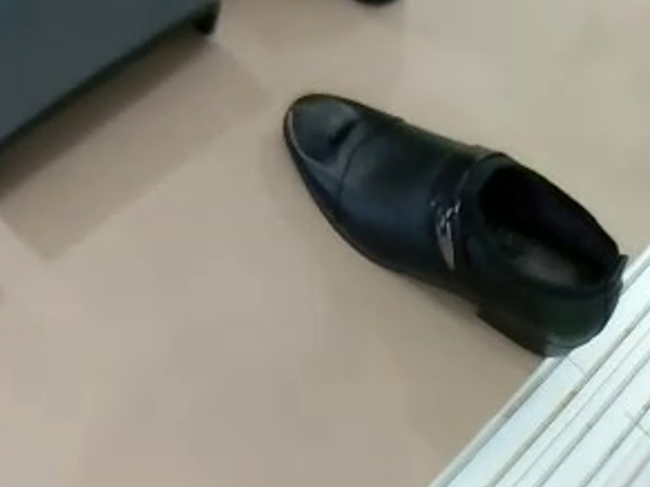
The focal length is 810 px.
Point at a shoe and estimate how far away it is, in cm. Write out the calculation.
Position in the image: (445, 213)
Endpoints: (413, 275), (485, 149)
Size in pixels = √((485 − 413)² + (275 − 149)²) = 145 px
Actual size ≈ 9.8 cm
Distance from the camera = focal length × actual size ÷ size in pixels = 810 × 9.8 ÷ 145 = 54.7 cm
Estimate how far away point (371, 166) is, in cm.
54.7
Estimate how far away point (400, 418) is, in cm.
53.5
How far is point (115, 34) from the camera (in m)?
0.52
